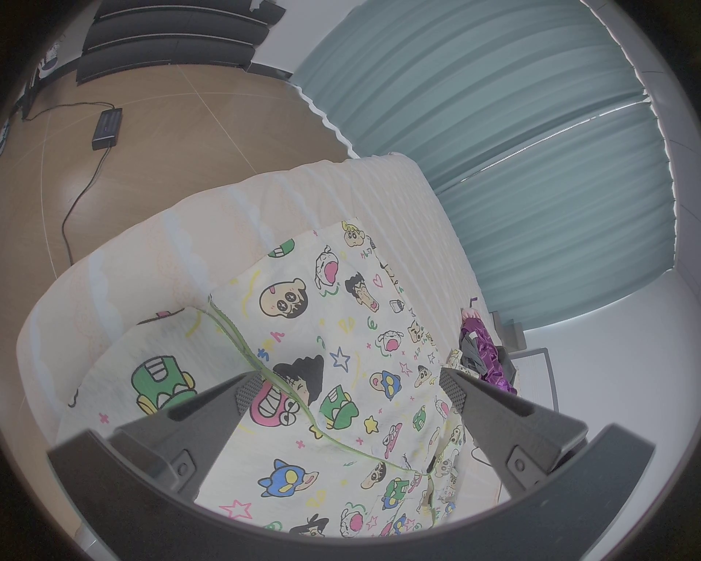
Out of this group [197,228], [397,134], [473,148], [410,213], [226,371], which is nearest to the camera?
[226,371]

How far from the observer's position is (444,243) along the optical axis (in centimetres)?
75.0

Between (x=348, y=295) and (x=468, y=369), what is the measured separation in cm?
44.1

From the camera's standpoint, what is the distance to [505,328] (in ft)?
5.485

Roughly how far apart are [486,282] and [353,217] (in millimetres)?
1774

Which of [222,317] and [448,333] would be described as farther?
[448,333]

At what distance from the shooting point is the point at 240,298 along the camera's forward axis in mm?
140

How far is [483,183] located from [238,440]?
1672mm

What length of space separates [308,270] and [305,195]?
11.7 cm

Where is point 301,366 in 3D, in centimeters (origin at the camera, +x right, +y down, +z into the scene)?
(-4.1, 7.1, 14.7)

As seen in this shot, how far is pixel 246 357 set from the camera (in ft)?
0.419

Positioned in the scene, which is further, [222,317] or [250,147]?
[250,147]

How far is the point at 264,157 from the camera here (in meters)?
0.772

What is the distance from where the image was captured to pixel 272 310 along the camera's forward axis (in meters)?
0.159

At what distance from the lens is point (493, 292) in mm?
1564

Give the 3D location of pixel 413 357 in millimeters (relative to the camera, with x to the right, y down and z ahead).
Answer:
(107, 130, 299)

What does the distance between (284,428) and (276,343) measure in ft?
0.234

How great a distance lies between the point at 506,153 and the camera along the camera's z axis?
2.980ft

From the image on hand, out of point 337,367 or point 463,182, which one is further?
point 463,182

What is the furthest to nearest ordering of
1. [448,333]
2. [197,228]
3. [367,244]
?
[448,333], [367,244], [197,228]

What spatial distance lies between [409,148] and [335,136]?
0.649 meters

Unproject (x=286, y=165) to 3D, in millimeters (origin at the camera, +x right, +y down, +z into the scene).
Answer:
(-332, -597, 862)

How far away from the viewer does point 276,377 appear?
5.24 inches
